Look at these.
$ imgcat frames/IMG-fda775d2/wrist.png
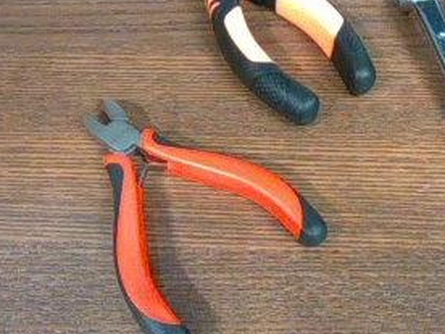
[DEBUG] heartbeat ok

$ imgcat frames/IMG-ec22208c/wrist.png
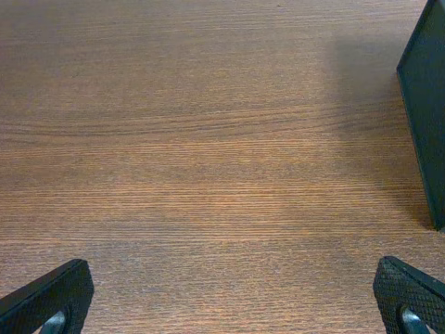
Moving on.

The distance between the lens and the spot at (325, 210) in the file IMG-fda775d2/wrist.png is 8 inches.
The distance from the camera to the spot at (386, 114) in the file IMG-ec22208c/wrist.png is 11 inches.
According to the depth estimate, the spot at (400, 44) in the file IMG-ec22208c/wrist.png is 13 inches from the camera.
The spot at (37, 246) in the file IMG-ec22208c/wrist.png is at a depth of 10 inches.
